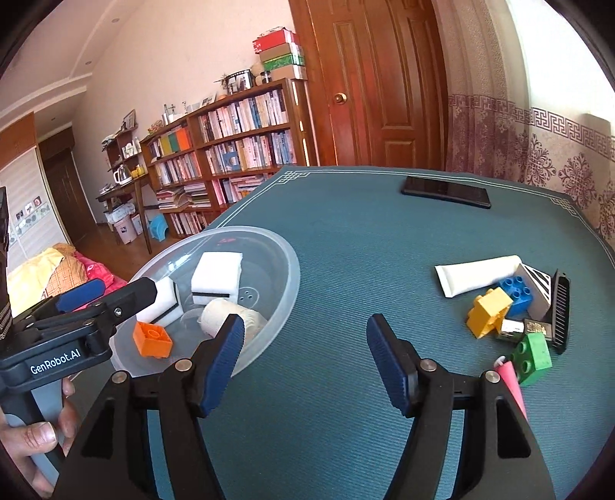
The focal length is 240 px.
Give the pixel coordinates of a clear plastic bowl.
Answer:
(286,281)

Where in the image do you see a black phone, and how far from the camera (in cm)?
(446, 190), 34.3 cm

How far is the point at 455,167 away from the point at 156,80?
2.45 m

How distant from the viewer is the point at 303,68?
1.02 m

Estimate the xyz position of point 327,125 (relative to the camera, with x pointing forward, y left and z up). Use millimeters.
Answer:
(1237, -140, 773)

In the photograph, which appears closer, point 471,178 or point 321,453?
point 321,453

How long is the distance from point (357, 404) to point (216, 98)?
1.85m

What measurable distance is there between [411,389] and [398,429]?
0.294 ft

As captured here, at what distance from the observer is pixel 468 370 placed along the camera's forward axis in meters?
0.13

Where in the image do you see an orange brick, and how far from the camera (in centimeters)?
(152, 339), 17.5 centimeters

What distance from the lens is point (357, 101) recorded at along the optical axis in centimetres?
107.1

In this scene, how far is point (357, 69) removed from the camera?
95.2cm

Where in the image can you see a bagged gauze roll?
(219, 315)

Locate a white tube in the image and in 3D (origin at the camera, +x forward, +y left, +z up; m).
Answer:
(477,273), at (0.183, -0.168, -0.016)

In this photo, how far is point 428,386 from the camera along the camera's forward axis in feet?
0.21

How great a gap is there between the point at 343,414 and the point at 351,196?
345 mm

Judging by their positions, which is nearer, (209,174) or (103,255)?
(209,174)

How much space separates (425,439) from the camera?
0.137 feet

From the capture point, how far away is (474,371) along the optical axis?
128 mm

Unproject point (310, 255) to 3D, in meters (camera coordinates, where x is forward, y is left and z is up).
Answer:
(0.282, -0.009, 0.002)

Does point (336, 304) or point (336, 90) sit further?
point (336, 90)

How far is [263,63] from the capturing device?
0.99 metres
